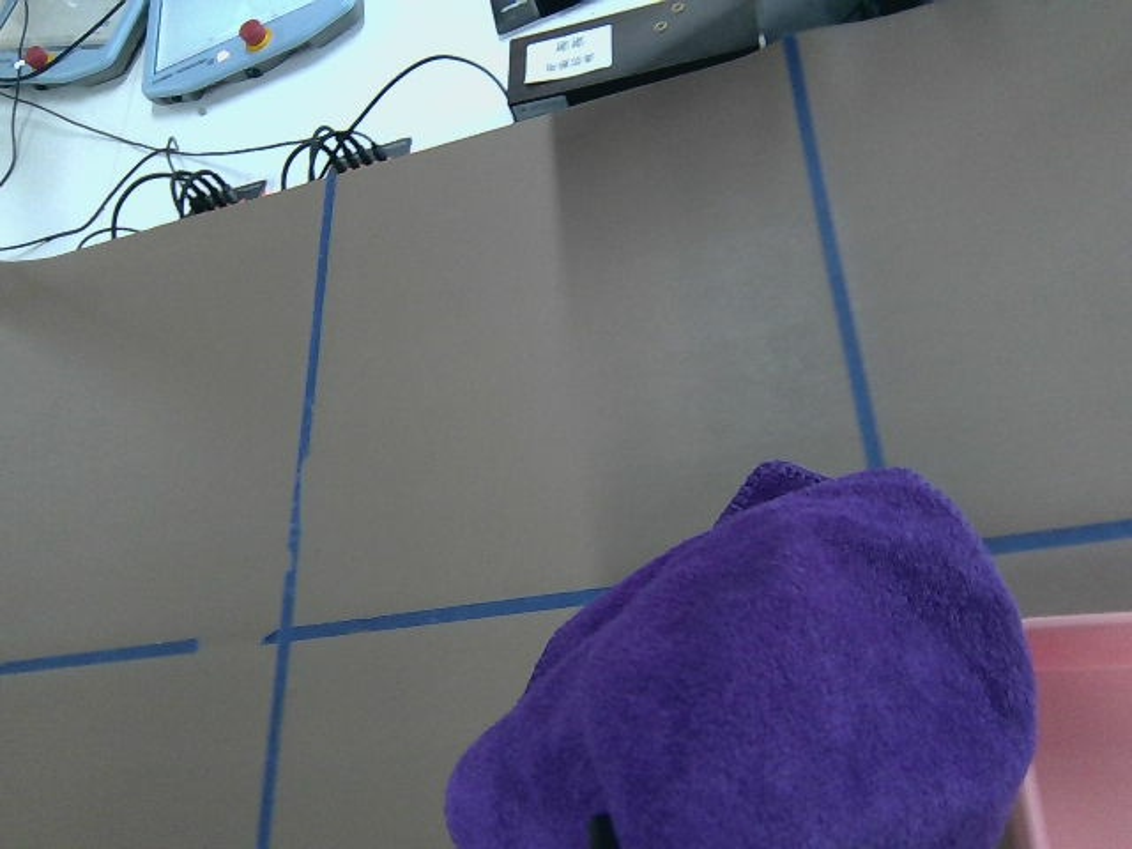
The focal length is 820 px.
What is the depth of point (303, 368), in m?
0.66
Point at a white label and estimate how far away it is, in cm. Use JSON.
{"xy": [575, 53], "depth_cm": 71.4}
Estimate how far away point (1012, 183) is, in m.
0.53
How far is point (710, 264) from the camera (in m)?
0.58
